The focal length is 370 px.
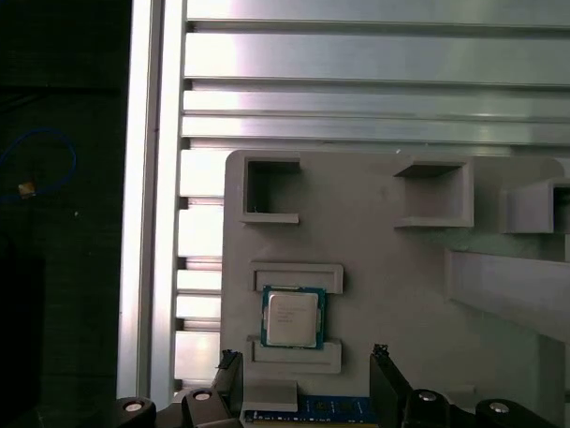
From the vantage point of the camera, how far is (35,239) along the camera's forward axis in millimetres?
1115

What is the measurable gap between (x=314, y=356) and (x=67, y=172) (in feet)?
3.787

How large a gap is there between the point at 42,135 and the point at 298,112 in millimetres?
1180

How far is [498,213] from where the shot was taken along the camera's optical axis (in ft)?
0.769

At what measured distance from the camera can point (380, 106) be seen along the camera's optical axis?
9.74 inches

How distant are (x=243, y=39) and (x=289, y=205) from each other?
4.61 inches

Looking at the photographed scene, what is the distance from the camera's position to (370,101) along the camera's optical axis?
0.248 metres

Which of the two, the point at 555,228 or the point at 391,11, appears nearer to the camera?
the point at 555,228

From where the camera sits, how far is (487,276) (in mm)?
187

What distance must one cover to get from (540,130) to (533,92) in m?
0.026

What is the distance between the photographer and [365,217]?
236mm

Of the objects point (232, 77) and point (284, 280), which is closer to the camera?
point (284, 280)

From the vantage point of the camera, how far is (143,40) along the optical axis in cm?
25.1

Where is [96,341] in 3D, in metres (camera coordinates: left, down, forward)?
(0.562, 0.380, 1.092)

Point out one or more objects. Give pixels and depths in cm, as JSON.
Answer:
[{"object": "grey holder", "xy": [398, 272], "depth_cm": 23.4}, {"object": "floor", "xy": [51, 272], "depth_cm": 110.8}, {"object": "bench", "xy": [360, 55], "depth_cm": 24.8}]

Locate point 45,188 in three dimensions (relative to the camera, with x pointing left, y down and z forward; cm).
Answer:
(73.4, -7.7, 112.5)

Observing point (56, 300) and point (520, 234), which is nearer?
point (520, 234)

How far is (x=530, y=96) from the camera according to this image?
0.805 ft
